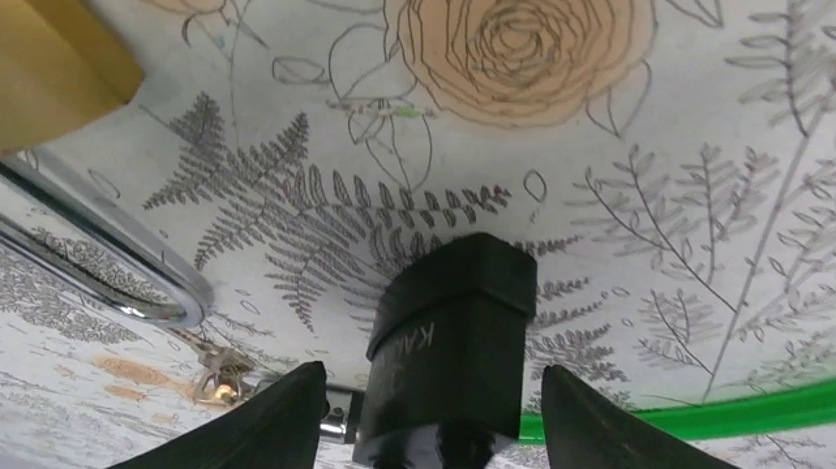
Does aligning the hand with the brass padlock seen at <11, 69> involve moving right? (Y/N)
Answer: N
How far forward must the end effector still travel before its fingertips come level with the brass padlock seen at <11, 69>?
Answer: 0.5 centimeters
